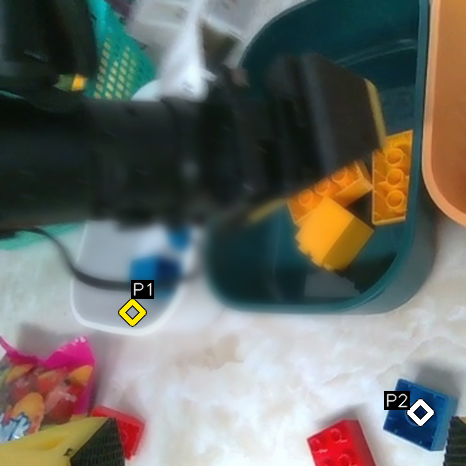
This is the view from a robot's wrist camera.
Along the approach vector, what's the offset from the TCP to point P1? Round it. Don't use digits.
Thirty-three centimetres.
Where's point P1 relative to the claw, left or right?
Left.
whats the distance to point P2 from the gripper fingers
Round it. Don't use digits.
Twenty-two centimetres.
